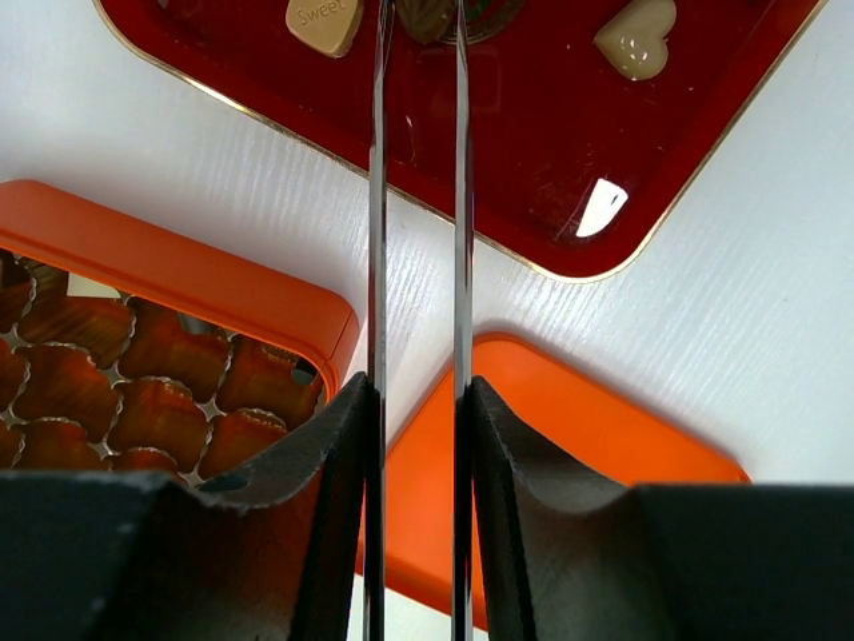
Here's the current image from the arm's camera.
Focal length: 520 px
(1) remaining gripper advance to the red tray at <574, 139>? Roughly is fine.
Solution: about 12 centimetres
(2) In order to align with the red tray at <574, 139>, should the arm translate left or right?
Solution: right
